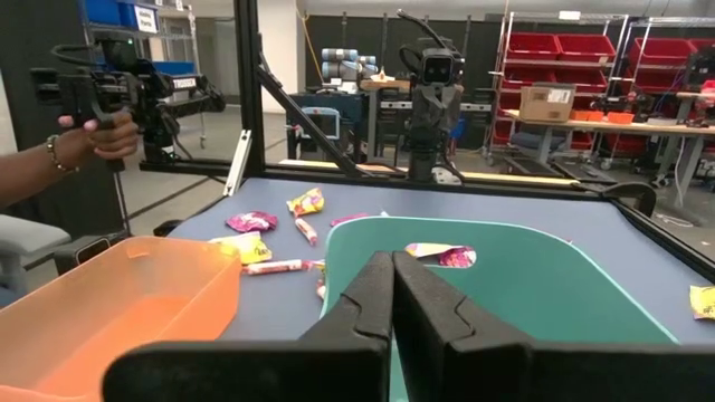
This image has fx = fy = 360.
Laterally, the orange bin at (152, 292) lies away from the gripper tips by 0.232 m to the left.
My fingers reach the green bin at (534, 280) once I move 0.125 m to the right, 0.102 m down and 0.148 m forward.
